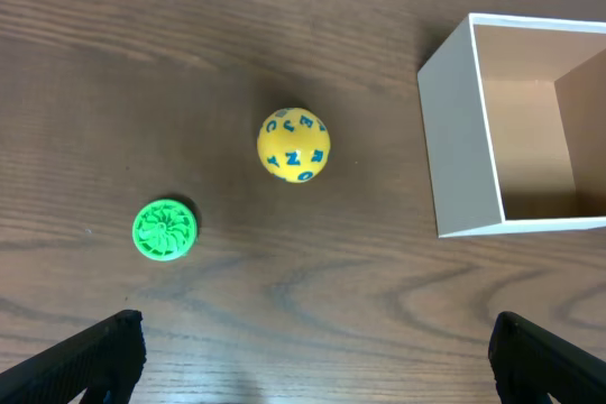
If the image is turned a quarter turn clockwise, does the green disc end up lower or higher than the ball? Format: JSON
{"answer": "higher"}

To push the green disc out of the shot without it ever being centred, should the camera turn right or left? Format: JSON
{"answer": "right"}

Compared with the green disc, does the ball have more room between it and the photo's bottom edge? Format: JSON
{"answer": "yes"}

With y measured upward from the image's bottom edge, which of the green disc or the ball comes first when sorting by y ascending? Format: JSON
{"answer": "the green disc"}

